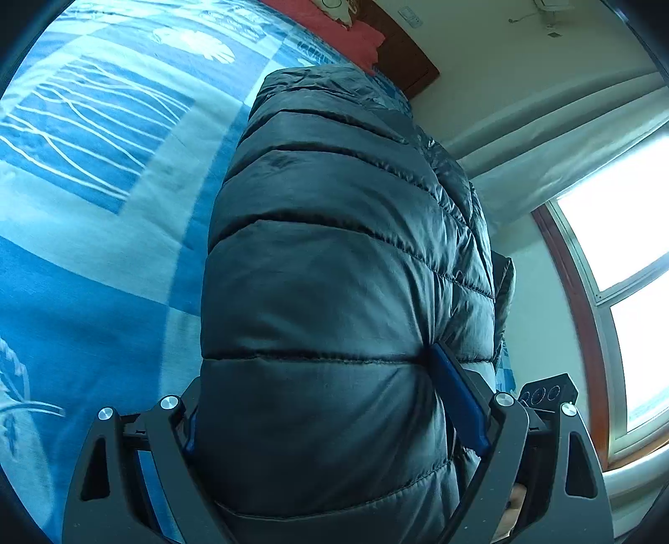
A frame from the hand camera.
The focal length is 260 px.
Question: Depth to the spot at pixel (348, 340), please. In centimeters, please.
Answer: around 8.1 cm

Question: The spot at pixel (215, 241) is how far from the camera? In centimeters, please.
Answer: around 9.3 cm

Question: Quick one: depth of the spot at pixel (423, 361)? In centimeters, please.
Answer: around 10.1 cm

